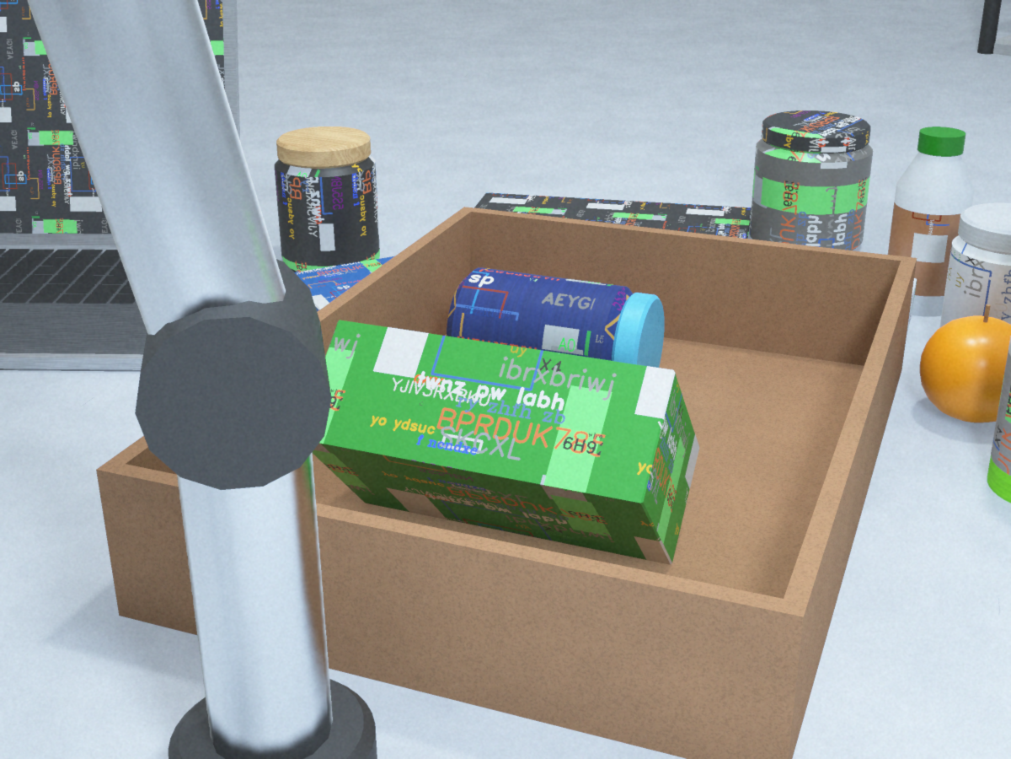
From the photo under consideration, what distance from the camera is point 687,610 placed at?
1.547 ft

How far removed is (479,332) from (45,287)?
0.360 meters

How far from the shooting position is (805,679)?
49.8 centimetres

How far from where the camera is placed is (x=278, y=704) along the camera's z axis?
0.434m

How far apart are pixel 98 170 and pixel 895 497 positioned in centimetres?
46.5

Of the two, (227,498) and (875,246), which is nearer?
(227,498)

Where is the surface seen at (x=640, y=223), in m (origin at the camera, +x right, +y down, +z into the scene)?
(0.111, -0.128, 1.065)

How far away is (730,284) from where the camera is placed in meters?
0.834

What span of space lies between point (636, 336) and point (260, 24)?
56.72 inches

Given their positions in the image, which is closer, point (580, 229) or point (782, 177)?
point (580, 229)

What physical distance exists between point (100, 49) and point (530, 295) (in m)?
0.438

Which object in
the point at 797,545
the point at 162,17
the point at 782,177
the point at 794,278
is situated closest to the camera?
the point at 162,17

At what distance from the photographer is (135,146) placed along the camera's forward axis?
1.151 ft

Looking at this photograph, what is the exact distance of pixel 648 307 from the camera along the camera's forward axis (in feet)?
2.440

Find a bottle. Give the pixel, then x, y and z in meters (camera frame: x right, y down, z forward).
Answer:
[931,212], at (0.287, -0.112, 0.874)

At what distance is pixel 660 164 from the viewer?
1.266m

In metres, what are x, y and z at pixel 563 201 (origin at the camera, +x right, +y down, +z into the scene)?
(0.050, -0.154, 1.121)

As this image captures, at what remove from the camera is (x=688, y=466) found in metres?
0.618
